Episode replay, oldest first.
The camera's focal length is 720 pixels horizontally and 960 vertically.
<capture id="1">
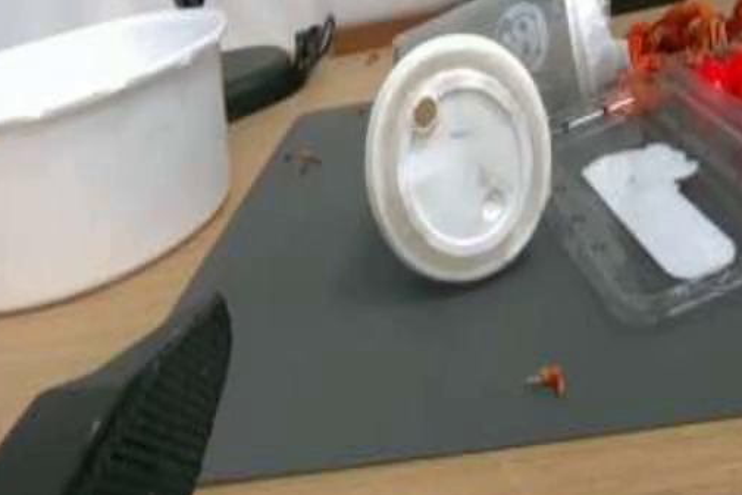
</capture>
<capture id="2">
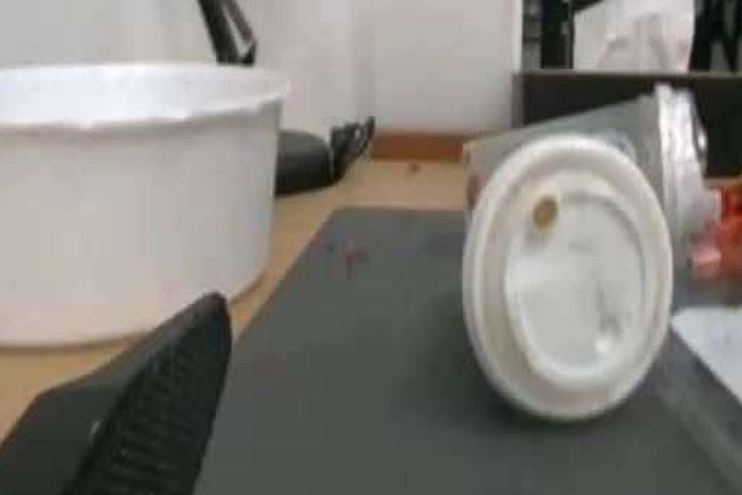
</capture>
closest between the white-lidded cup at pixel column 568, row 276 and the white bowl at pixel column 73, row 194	the white-lidded cup
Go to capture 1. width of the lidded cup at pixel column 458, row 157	8.9 cm
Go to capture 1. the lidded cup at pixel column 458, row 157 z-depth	33.4 cm
